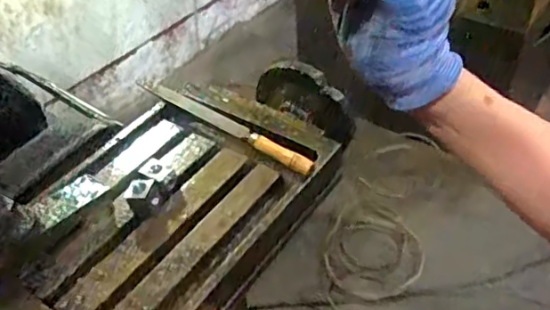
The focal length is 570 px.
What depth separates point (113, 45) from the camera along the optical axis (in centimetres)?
211.5

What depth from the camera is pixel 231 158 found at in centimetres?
64.6

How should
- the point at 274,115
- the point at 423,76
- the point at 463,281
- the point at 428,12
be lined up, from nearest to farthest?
1. the point at 428,12
2. the point at 423,76
3. the point at 274,115
4. the point at 463,281

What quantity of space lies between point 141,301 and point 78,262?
0.311 ft

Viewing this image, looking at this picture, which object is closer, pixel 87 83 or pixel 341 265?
pixel 341 265

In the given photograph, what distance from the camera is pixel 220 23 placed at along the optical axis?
2.299 metres

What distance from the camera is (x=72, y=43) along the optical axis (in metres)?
1.993

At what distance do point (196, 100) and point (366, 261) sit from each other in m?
1.047

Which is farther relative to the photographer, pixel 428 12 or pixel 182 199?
pixel 182 199

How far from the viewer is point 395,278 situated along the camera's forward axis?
5.266 ft

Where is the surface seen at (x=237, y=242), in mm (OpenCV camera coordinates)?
(-39, 91, 588)

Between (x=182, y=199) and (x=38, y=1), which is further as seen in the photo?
(x=38, y=1)

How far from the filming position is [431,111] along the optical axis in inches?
13.95

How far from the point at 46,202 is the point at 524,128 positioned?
0.434 m

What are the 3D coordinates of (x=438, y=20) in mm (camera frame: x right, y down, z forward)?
(89, -73, 310)

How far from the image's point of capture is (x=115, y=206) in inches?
23.37

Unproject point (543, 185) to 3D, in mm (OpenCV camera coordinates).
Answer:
(170, 19, 359)

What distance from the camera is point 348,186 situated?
1678mm

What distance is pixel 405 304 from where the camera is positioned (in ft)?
5.071

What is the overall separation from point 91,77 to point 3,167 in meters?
1.510

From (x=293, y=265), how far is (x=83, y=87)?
103.2 centimetres

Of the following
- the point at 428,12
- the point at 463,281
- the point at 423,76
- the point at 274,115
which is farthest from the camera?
the point at 463,281

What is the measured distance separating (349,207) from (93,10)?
114.4 centimetres
